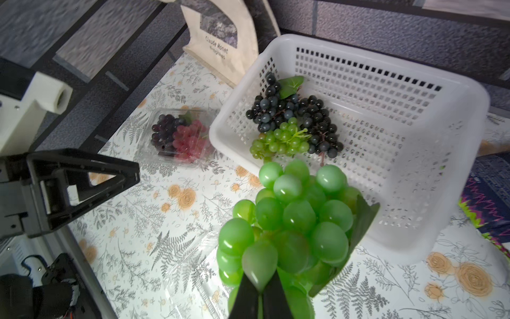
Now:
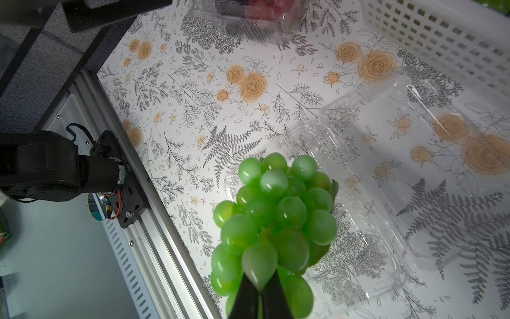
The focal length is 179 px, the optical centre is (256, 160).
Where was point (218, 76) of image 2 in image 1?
[162, 193]
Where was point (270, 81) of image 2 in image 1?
[198, 193]
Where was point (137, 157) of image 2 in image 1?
[92, 273]
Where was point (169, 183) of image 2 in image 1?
[122, 292]
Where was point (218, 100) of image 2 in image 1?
[162, 211]
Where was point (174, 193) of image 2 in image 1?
[126, 300]
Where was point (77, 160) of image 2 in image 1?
[32, 293]
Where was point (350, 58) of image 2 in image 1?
[243, 173]
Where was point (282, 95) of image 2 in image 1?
[206, 202]
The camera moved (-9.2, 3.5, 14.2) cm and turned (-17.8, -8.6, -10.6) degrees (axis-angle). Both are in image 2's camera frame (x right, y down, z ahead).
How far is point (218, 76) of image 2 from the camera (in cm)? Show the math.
Same point in image 1: (162, 193)
Lens distortion: small, but non-square pixels can throw off triangulation
Depth by eye ≈ 31.4 cm
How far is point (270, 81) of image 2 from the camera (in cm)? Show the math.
Same point in image 1: (198, 193)
Lens distortion: small, but non-square pixels can throw off triangulation
Depth by eye ≈ 28.0 cm
